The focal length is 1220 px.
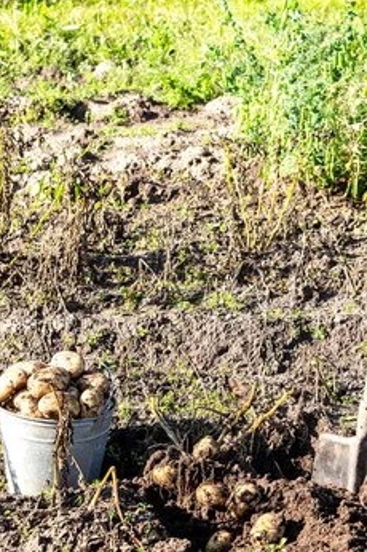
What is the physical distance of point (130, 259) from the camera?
5165 mm

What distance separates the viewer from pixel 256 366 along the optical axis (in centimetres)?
453

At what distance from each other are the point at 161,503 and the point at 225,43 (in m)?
4.17

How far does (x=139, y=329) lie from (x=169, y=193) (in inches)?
47.9

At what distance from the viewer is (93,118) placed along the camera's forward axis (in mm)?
6635

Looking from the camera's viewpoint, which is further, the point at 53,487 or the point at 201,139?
the point at 201,139

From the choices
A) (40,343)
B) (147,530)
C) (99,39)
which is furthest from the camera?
(99,39)

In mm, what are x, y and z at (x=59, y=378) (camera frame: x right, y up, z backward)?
(-373, -311, -3681)

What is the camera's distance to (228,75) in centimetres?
600

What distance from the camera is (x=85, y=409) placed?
12.1 ft

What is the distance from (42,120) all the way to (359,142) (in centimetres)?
194

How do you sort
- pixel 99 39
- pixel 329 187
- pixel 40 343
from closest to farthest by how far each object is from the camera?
pixel 40 343 → pixel 329 187 → pixel 99 39

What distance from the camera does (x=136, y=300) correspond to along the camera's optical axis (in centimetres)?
489

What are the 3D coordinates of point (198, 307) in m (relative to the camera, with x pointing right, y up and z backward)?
(0.06, -0.12, -4.84)

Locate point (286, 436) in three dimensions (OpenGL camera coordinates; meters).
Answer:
(0.35, -0.55, -4.15)

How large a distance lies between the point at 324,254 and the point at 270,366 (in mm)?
827

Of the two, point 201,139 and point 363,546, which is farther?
point 201,139

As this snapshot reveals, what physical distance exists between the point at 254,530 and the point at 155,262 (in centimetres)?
174

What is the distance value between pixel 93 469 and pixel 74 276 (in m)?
1.27

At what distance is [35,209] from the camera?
5.47 metres

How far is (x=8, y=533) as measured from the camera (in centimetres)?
353

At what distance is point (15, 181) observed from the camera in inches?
234
